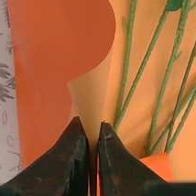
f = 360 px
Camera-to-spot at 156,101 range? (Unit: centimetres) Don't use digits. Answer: forty-one centimetres
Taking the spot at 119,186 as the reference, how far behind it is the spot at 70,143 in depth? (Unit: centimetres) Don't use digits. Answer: three centimetres
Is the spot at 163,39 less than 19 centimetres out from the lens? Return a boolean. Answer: false
